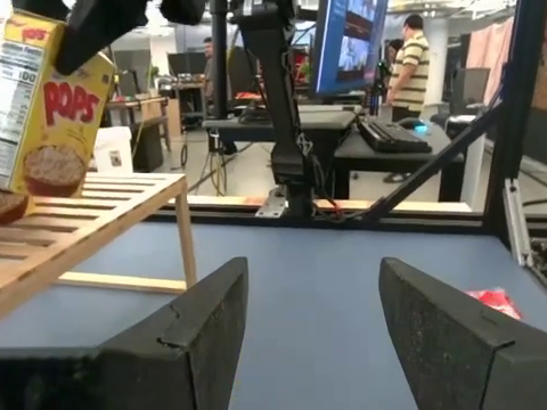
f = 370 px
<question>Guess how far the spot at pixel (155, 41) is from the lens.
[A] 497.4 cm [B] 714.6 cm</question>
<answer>A</answer>
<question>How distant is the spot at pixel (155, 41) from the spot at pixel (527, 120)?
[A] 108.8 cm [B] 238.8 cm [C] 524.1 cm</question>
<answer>C</answer>
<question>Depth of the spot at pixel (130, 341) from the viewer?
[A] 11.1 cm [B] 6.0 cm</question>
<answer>B</answer>
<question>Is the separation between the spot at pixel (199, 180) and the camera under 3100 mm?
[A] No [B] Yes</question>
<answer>A</answer>
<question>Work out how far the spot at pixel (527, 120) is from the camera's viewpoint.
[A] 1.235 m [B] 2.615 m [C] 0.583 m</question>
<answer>C</answer>
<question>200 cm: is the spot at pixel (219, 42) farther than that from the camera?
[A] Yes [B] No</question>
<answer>B</answer>
